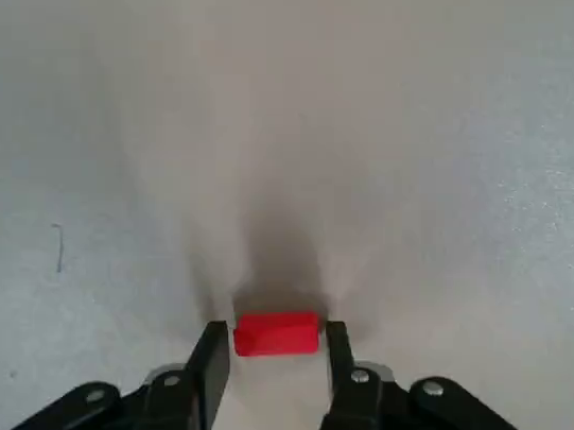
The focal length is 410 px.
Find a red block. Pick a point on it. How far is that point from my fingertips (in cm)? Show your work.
Where the fingertips would meet: at (279, 339), depth ≈ 15.6 cm
Red block: at (261, 333), depth ≈ 15.4 cm
Forward = object depth - fingertip depth = 15.4 - 15.6 = -0.2 cm
Right of the fingertips ≈ -0.7 cm
Down from the fingertips ≈ -0.2 cm
Total distance = √(forward² + right² + down²) = √((-0.2)² + (-0.7)² + (-0.2)²) = 0.8 cm
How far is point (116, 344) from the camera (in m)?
0.169
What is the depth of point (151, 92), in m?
0.151
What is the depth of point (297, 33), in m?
0.145
